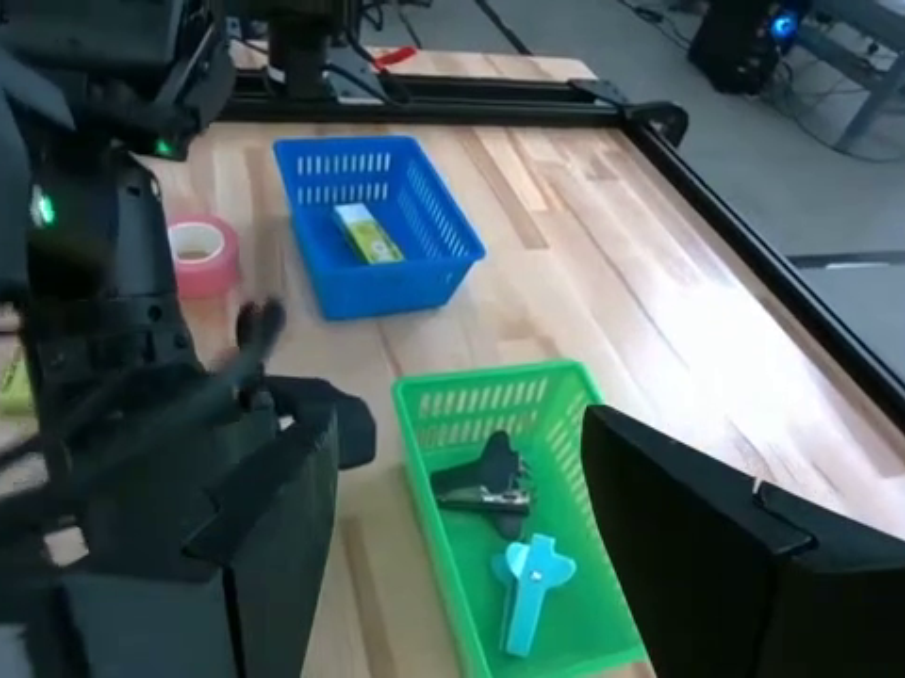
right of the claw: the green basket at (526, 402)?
Yes.
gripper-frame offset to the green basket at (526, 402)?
Right 0.051 m, down 0.104 m, forward 0.222 m.
